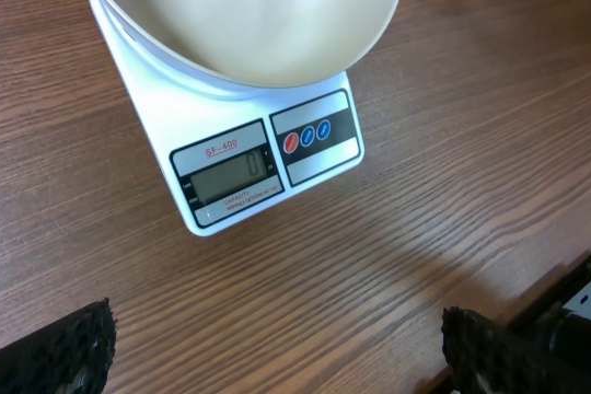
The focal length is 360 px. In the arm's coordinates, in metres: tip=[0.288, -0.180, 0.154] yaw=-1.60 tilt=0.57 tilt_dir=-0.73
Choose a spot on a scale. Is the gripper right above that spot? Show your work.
Scale: pixel (251, 143)
Going straight down, the gripper lands at: (193, 238)
Error right in the picture ≈ 0.035 m
Error up in the picture ≈ 0.067 m
Picture right, in the arm's axes = (cos(yaw), sin(yaw)) = (cos(-1.60), sin(-1.60)) = (-0.029, -1.000)
Picture up, in the arm's axes = (-sin(yaw), cos(yaw)) = (1.000, -0.029)
Move = error right × picture right + error up × picture up = 0.035 × (-0.029, -1.000) + 0.067 × (1.000, -0.029) = (0.066, -0.037) m
Goal = tip + move = (0.288, -0.180) + (0.066, -0.037) = (0.354, -0.217) m
Length of the move = √(0.066² + (-0.037)²) = 0.076 m
Lined up (within 0.02 m)? 0.076 ≥ 0.02, so no
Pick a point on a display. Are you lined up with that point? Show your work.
Display: pixel (232, 175)
Going straight down, the gripper lands at: (193, 238)
Error right in the picture ≈ 0.023 m
Error up in the picture ≈ 0.045 m
Picture right, in the arm's axes = (cos(yaw), sin(yaw)) = (cos(-1.60), sin(-1.60)) = (-0.029, -1.000)
Picture up, in the arm's axes = (-sin(yaw), cos(yaw)) = (1.000, -0.029)
Move = error right × picture right + error up × picture up = 0.023 × (-0.029, -1.000) + 0.045 × (1.000, -0.029) = (0.044, -0.024) m
Goal = tip + move = (0.288, -0.180) + (0.044, -0.024) = (0.332, -0.204) m
Length of the move = √(0.044² + (-0.024)²) = 0.050 m
Lined up (within 0.02 m)? 0.050 ≥ 0.02, so no
